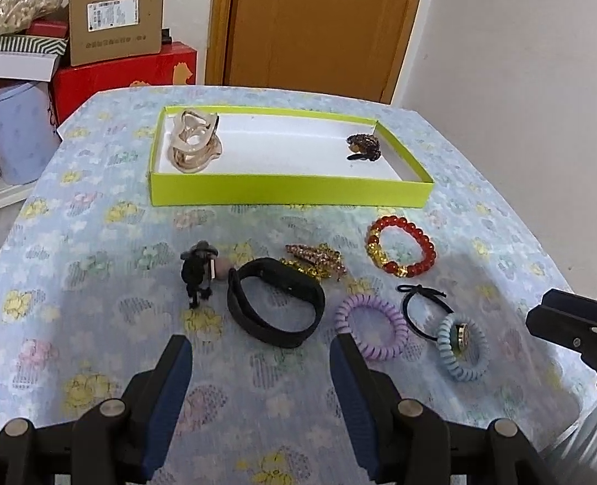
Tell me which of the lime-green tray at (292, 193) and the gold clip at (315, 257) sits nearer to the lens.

The closer one is the gold clip.

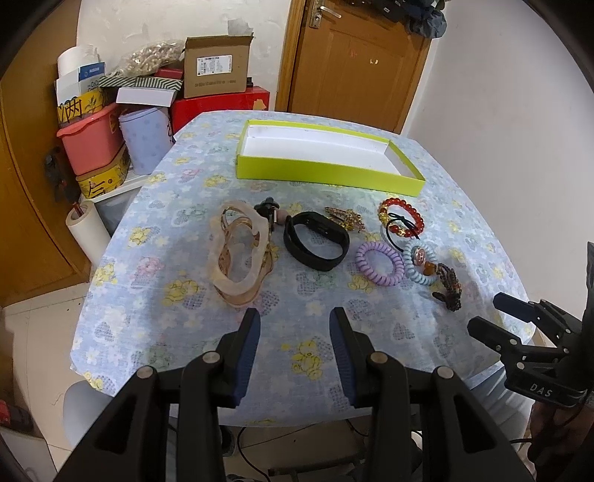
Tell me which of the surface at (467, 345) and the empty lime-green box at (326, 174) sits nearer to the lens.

The closer one is the surface at (467, 345).

